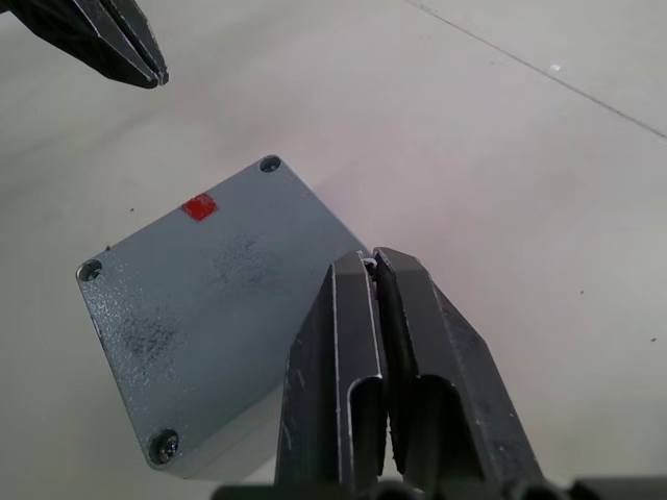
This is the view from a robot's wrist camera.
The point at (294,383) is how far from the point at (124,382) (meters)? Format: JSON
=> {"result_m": 0.064}
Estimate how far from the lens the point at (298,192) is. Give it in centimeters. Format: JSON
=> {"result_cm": 13.8}
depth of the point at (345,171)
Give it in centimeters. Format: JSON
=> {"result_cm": 21.6}
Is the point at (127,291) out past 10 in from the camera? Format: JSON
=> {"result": false}
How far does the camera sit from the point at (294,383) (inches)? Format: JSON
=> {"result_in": 2.5}
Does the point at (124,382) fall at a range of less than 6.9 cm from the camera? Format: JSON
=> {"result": false}
